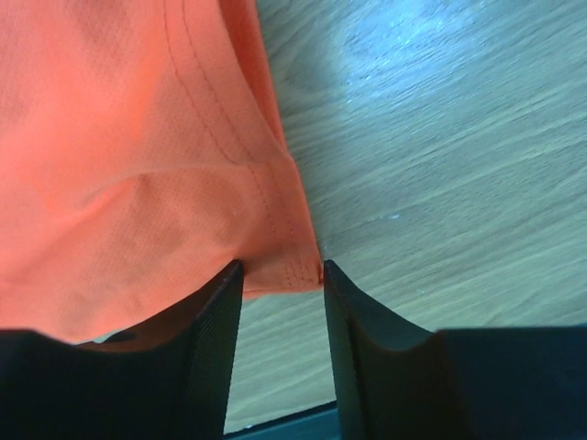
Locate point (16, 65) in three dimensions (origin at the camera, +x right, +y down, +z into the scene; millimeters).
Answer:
(-79, -44, 101)

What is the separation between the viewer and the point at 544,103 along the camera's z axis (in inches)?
4.75

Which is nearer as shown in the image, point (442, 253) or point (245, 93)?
point (245, 93)

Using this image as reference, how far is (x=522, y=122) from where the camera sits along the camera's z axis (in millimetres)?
124

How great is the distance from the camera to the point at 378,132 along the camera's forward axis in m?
0.124

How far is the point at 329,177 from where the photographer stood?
133 mm

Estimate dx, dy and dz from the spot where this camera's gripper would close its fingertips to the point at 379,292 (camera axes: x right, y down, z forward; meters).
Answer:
(0.046, 0.014, 0.023)

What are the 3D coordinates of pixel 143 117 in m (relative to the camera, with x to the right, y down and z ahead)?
(-0.046, -0.031, 0.107)

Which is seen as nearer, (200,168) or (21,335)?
(21,335)

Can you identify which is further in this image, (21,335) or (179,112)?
(179,112)

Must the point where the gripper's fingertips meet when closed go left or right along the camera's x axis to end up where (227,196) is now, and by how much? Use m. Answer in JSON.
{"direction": "left", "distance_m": 0.018}

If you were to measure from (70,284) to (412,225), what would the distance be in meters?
0.142

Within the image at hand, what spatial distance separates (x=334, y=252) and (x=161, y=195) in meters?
0.073

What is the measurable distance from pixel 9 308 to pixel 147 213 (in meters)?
0.083

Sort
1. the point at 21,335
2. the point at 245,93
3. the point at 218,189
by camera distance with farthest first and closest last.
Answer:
the point at 218,189
the point at 245,93
the point at 21,335

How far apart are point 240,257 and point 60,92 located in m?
0.082

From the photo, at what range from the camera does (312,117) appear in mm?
119

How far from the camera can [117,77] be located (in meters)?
0.103

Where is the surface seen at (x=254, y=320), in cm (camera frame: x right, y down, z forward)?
(-2.1, 4.9, 17.9)

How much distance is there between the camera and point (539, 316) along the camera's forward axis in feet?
0.625

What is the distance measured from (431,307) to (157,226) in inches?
5.32

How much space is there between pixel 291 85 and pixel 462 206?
84 mm

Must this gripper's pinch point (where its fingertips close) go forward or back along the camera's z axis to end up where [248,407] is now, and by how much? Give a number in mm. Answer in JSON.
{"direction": "forward", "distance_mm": 81}

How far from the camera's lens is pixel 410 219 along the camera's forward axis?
14.7cm

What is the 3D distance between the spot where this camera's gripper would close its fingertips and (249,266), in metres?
0.013

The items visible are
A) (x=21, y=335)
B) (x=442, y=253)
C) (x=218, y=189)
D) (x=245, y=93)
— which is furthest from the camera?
(x=442, y=253)

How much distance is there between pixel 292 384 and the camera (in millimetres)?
216
